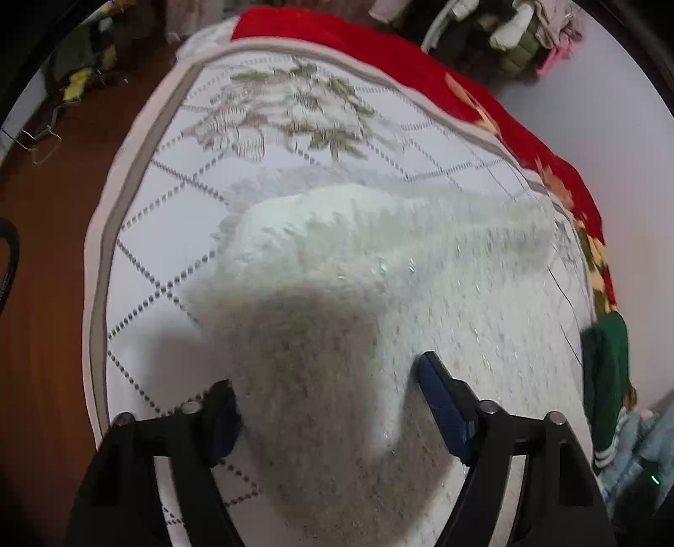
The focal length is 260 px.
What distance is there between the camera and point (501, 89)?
1211 mm

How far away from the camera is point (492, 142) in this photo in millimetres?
310

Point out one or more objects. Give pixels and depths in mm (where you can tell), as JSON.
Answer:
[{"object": "red blanket", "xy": [421, 67], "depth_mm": 296}, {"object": "white fluffy garment", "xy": [358, 294]}, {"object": "dark green garment", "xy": [607, 370]}, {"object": "white quilted bedspread", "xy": [189, 210]}]

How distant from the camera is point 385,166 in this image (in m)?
0.18

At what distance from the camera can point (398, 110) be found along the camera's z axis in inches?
8.77

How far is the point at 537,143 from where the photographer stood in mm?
459

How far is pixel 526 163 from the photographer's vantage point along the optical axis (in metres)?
0.39

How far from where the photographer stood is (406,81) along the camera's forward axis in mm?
266

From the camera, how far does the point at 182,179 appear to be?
0.14 meters

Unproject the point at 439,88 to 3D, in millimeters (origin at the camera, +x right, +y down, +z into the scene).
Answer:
(145, -288, 294)
